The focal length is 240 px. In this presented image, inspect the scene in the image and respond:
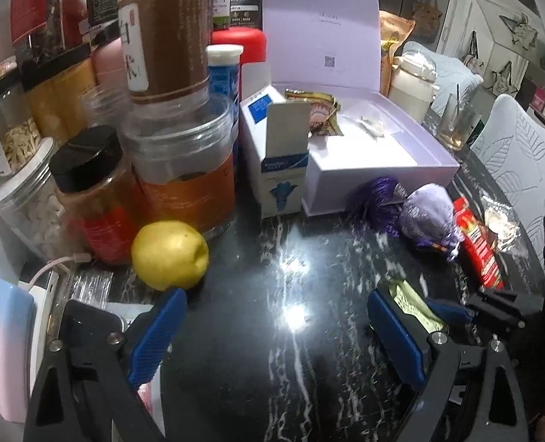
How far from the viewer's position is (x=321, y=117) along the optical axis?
0.973 feet

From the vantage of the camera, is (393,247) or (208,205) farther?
(393,247)

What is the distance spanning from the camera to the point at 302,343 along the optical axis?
15.8 centimetres

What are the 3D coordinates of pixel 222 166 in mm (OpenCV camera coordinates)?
(-36, -40, 165)

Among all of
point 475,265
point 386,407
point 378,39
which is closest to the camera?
point 386,407

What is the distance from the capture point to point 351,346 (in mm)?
157

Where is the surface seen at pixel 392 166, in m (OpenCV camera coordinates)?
(0.118, -0.054, 0.208)

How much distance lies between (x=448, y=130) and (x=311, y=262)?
445 mm

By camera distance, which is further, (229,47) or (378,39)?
(378,39)

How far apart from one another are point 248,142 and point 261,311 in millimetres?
151

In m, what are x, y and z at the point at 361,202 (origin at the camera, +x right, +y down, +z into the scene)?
(0.092, -0.019, 0.233)

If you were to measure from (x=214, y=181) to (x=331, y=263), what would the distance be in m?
0.121

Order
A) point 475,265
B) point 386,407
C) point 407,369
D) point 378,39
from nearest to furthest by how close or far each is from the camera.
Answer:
point 407,369 → point 386,407 → point 475,265 → point 378,39

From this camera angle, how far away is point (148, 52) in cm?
9.5

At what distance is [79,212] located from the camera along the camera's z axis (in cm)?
12.6

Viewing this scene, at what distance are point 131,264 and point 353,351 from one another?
0.658 feet

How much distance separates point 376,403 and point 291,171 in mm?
201

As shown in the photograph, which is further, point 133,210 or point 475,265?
point 475,265

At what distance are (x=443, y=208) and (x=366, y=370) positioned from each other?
0.544ft

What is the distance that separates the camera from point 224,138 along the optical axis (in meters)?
0.154

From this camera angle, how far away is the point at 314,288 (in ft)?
0.615

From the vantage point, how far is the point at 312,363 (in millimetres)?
148

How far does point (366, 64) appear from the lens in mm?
331
